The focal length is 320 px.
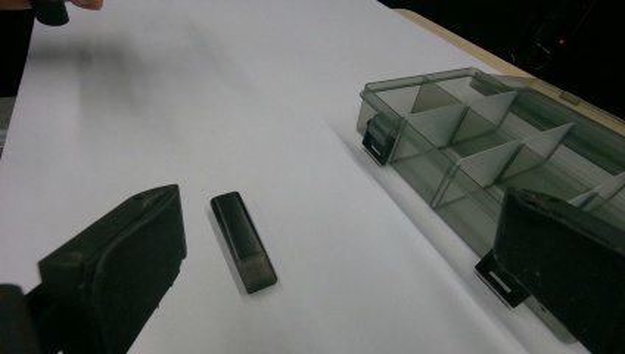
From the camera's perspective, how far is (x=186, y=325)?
5.77 inches

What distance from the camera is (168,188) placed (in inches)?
3.18

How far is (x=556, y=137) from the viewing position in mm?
238

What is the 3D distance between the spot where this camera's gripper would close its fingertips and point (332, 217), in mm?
92

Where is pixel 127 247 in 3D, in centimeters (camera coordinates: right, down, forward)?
(-3.5, 1.3, 6.0)

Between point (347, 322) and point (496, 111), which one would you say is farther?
point (496, 111)

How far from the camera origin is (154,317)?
0.147 m

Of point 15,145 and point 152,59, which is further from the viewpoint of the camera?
point 152,59

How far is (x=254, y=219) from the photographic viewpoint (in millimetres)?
195

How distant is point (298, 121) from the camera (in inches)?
10.75

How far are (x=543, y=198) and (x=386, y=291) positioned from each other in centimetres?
11.1

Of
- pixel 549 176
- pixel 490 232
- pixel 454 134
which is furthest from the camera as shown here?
pixel 454 134

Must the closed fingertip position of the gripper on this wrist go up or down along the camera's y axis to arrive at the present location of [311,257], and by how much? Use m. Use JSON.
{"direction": "down", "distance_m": 0.039}

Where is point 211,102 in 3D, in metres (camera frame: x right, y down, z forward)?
(-0.087, -0.064, 0.279)

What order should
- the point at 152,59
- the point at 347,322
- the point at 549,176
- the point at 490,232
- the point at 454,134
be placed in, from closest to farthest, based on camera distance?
1. the point at 347,322
2. the point at 490,232
3. the point at 549,176
4. the point at 454,134
5. the point at 152,59

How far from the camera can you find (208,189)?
0.207 metres

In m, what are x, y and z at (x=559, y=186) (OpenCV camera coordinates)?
(0.155, 0.006, 0.199)

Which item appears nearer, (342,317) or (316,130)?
(342,317)

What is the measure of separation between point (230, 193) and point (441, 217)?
13.7 centimetres

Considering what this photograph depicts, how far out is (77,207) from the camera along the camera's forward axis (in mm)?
186

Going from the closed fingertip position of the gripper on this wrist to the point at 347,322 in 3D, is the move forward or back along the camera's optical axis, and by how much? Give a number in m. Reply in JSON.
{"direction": "forward", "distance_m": 0.044}

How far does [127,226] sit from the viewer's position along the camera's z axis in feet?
0.205

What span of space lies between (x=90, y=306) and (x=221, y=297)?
11.3 cm

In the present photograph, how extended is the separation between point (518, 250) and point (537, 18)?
73.46 inches

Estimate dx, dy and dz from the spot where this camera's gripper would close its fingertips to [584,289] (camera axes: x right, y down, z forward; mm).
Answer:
(45, 16, -50)

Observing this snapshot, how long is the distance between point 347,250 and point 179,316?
9.3 centimetres

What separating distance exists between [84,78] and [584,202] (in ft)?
1.275
